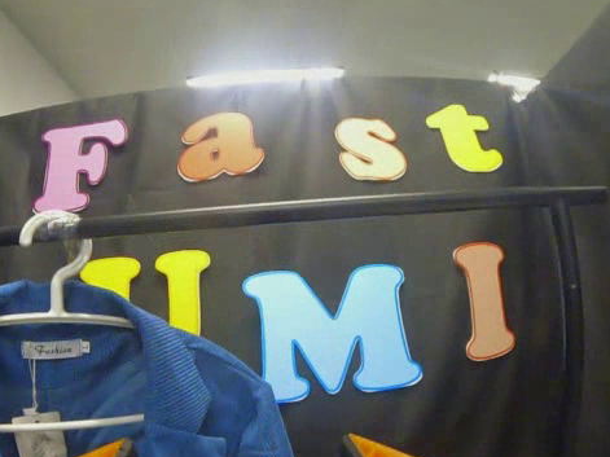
Estimate the camera's range to point (272, 272).
A) 1542 mm B) 859 mm
=> B
What's the distance from my viewpoint to point (330, 376)?
A) 1181 mm B) 758 mm
=> B
What's the distance to point (504, 233) from the camera position?
A) 1952 mm B) 932 mm
=> B
Determine the distance from point (330, 376) to point (504, 233).
A) 1970 mm B) 855 mm C) 563 mm D) 1298 mm
=> C
How far from the camera would you say point (376, 268) is?
A) 861 mm B) 112 mm C) 221 mm D) 436 mm
=> A
